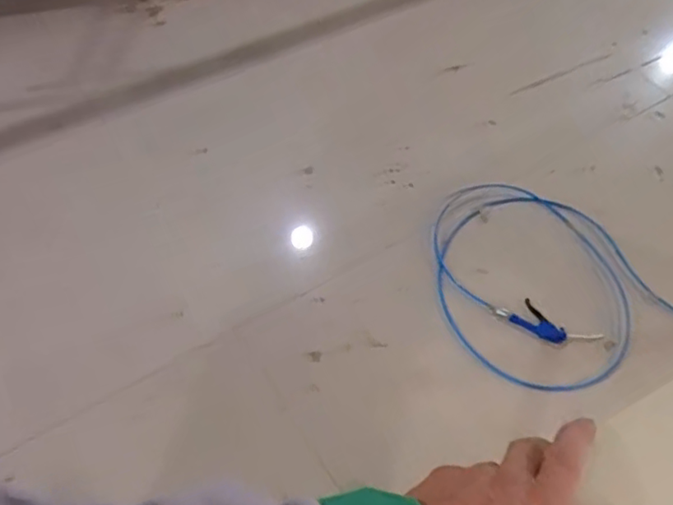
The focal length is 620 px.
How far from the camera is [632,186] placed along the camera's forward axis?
1.856 metres

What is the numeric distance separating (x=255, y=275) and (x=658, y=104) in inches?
57.34

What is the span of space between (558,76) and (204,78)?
47.29 inches

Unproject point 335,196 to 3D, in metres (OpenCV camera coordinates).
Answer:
(-0.003, -0.156, 1.742)

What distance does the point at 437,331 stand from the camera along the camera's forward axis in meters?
1.510

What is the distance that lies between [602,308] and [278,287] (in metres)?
0.810

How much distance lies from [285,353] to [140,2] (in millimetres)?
1391

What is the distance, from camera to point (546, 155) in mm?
1892

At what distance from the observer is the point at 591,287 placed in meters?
1.568

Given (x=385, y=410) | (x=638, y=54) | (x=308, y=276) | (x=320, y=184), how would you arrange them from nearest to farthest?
(x=385, y=410), (x=308, y=276), (x=320, y=184), (x=638, y=54)

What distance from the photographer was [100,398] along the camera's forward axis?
4.548 ft

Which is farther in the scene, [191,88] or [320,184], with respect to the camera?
[191,88]

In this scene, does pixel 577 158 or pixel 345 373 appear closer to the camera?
pixel 345 373

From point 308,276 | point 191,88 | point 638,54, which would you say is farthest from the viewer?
point 638,54

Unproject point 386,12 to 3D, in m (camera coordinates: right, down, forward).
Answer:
(0.186, -0.897, 2.315)

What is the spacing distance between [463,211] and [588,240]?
0.335 m

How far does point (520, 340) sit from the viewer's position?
1525 millimetres

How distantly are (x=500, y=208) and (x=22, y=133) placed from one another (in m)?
1.353

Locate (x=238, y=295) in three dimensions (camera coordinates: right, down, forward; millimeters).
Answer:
(-244, 107, 1539)

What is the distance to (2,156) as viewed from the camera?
174.4cm

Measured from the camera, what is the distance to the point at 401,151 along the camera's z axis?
1.815 m

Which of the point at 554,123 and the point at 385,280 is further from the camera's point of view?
the point at 554,123

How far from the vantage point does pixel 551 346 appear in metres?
1.520
